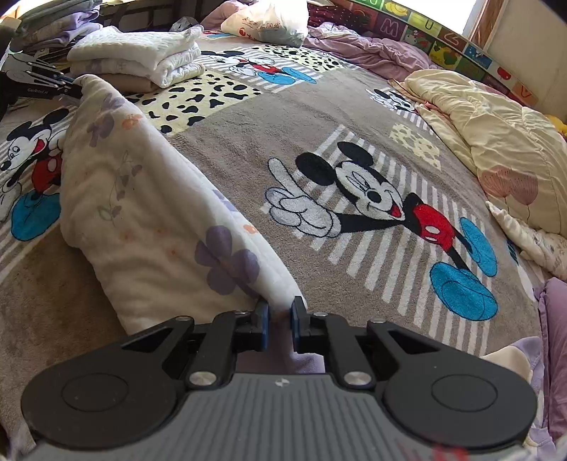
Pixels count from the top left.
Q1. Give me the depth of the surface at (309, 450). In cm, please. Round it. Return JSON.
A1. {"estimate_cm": 4}

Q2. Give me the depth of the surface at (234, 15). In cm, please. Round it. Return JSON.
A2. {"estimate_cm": 84}

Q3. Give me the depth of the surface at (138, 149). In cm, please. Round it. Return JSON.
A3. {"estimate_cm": 13}

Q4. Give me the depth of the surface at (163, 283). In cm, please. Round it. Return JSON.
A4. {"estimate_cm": 13}

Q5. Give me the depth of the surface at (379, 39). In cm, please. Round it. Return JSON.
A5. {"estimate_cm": 101}

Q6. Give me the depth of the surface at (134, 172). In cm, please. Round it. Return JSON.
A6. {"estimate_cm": 13}

